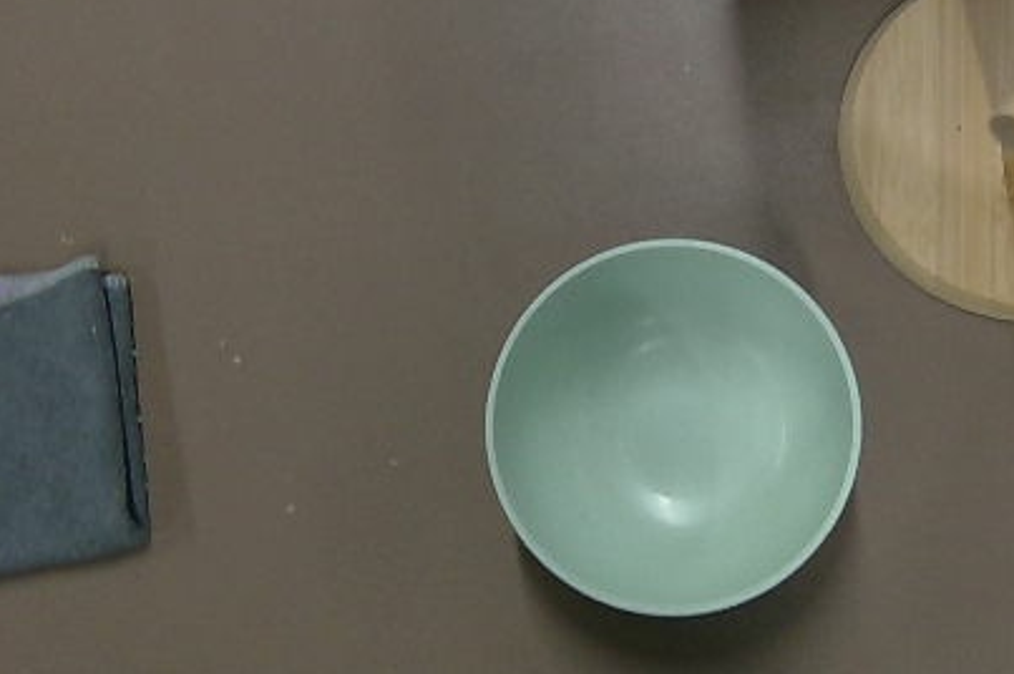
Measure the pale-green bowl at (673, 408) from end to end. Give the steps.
Actual size ~ 13.3 cm
Opposite edges: (673, 240), (673, 614)
Apparent size = 614 - 240 = 374 px
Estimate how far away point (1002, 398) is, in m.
0.457
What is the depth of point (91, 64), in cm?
52.4
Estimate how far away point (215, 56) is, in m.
0.518
